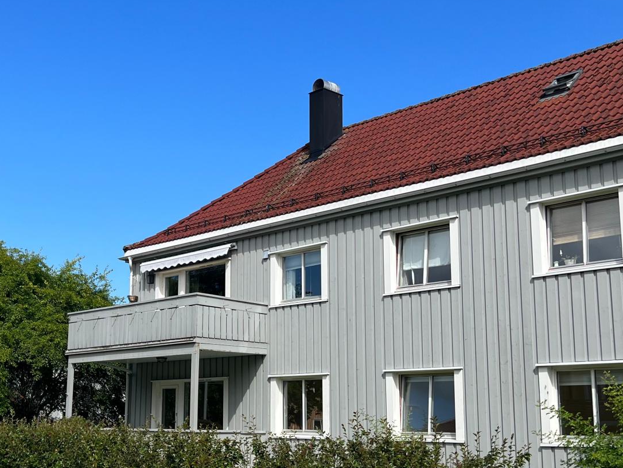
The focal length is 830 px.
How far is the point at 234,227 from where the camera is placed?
2048 cm

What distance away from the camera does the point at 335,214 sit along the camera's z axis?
18444mm

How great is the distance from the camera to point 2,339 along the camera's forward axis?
2637 cm

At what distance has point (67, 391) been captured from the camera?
2069cm

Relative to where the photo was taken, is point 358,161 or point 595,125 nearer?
point 595,125

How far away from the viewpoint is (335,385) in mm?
17714

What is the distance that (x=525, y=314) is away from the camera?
15.0 meters

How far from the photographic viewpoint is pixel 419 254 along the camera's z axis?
55.9 ft

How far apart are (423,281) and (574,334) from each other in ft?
10.9

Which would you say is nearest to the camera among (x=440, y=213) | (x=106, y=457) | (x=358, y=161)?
(x=106, y=457)

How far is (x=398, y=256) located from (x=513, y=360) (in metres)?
3.41

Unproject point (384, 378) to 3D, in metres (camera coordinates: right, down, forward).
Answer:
(1.44, 2.90, 16.84)

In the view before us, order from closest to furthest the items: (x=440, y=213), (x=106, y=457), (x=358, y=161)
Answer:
1. (x=106, y=457)
2. (x=440, y=213)
3. (x=358, y=161)

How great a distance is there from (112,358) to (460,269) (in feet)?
30.7

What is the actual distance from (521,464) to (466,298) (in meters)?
8.72

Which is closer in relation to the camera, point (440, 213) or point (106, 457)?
point (106, 457)

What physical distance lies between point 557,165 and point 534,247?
4.85 ft

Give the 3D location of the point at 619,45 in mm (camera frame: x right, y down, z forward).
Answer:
(6261, -3848, 18162)

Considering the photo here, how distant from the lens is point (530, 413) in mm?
14611

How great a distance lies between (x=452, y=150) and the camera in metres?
17.6

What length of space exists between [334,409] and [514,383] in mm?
4220

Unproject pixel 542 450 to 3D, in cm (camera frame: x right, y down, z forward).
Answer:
(379, 359, 1415)

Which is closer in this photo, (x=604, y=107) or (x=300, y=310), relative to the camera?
(x=604, y=107)
